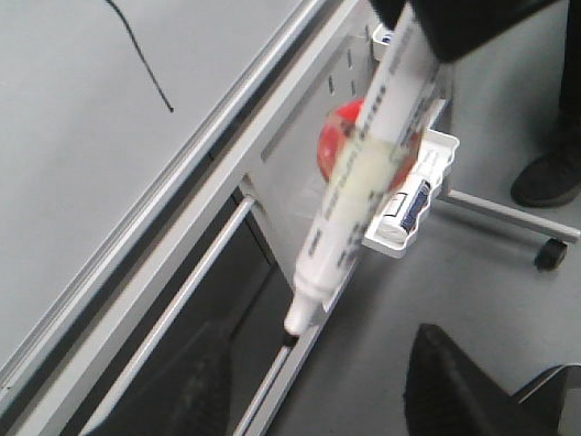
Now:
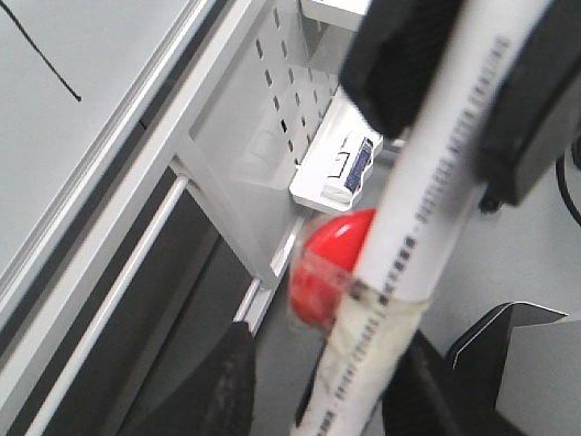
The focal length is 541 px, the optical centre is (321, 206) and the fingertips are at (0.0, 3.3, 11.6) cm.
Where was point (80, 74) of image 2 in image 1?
[175, 89]
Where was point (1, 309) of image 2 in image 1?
[91, 283]
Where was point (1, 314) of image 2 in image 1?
[91, 287]
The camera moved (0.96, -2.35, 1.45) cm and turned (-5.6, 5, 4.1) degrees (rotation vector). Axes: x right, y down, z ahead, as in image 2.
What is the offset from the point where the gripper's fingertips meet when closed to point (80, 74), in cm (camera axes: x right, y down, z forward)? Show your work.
In image 1: (175, 89)
Lens distortion: small
Corrected for the turn = (175, 89) rotated by (5.6, -5, -4.1) degrees = (108, 41)
Disparity in y = 41 - 74 = -33 px
Pixels from centre = 41 - 206 = -165 px
Depth = (focal length · move down - pixels from centre · move ahead) / disparity = (541 · (-2.35) - (-165) · 1.45) / (-33) = (-1271.35 - (-239.25)) / (-33) = -1032.1 / (-33) = 31.3 cm
Right of the camera ≈ -13.7 cm
Down from the camera ≈ -7.6 cm
From the fingertips = (right, down, depth) - fingertips = (-13.7, -7.6, 31.3) - (0.0, 3.3, 11.6) = (-13.7, -10.9, 19.7) cm
Would closing now pinch that exact spot? no
